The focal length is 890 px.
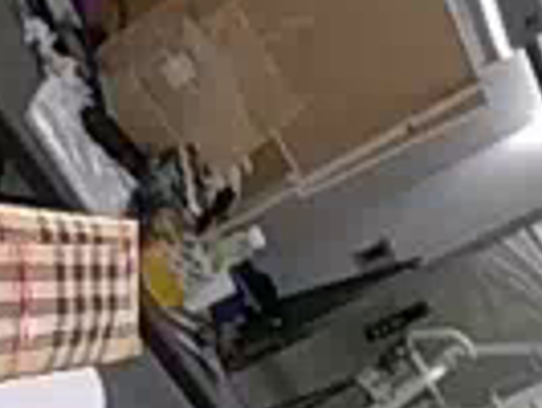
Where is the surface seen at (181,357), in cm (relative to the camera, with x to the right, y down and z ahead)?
(-15.4, 26.0, 148.3)

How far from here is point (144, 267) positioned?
1.477 metres

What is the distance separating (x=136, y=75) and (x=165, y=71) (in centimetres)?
5.8

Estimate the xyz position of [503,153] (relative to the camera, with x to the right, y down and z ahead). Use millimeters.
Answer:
(1229, -258, 5059)

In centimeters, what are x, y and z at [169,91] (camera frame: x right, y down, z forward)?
(-21.0, -22.3, 180.4)

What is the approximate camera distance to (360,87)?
11.910 ft

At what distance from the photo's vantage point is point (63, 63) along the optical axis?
1.554 m

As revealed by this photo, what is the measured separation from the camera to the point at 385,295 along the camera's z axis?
16.198ft

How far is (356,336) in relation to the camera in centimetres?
495.1

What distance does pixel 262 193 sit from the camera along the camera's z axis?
12.187 feet

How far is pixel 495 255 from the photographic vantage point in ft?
16.411

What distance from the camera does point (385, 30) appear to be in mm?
3563

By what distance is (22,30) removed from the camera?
1.517 meters
